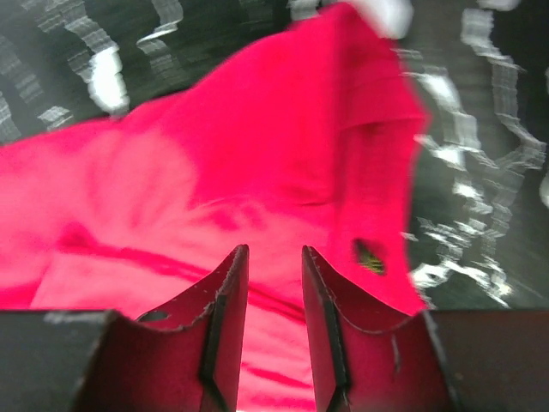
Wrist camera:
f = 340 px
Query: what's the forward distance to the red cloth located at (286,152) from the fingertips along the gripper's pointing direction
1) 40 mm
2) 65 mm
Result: 1)
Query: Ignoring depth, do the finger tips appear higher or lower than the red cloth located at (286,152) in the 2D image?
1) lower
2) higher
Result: 1)
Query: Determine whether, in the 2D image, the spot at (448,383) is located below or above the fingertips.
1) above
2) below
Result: 2)
